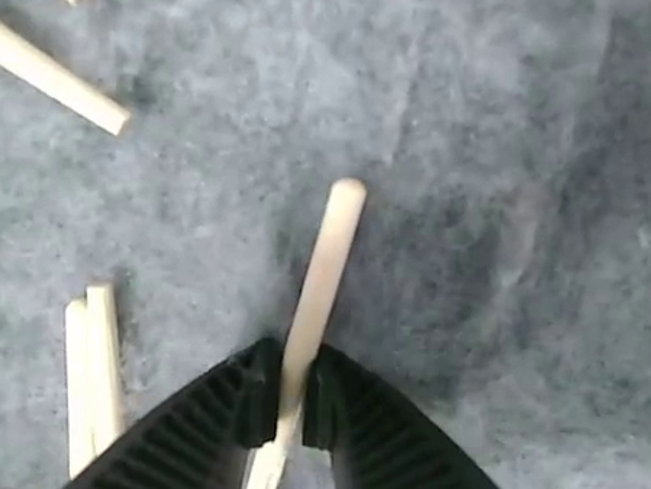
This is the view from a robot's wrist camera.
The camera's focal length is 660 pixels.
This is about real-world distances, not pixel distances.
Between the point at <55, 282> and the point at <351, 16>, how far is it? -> roughly 7.3 centimetres
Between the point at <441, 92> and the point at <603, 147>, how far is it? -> roughly 2.8 centimetres
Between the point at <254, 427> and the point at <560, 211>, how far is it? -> roughly 6.2 centimetres
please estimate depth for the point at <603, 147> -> roughly 10.7 centimetres
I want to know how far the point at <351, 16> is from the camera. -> roughly 10.7 centimetres
